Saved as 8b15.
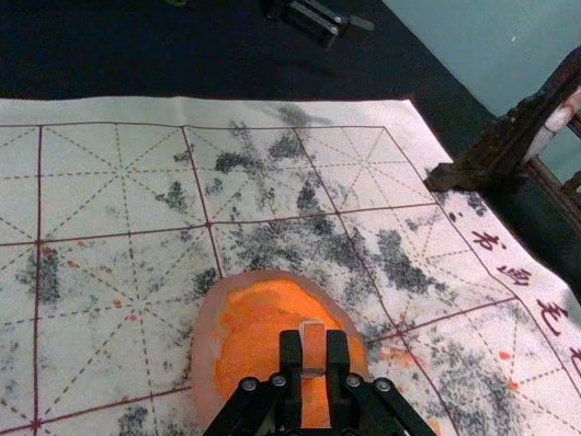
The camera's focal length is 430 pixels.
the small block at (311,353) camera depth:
6.0 inches.
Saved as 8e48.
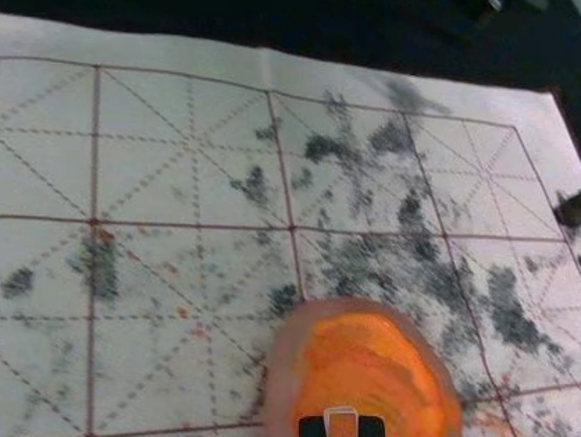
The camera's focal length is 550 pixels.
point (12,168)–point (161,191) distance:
2.7 inches.
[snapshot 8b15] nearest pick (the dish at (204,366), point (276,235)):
The dish at (204,366).
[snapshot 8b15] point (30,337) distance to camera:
8.4 inches.
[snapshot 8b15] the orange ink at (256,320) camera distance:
9.3 inches.
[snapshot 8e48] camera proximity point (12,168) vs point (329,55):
Point (12,168).
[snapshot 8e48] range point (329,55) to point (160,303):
8.7 inches.
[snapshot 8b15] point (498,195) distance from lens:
15.3 inches.
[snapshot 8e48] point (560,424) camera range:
10.6 inches.
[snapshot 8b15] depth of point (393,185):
14.3 inches.
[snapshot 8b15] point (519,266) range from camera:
13.1 inches.
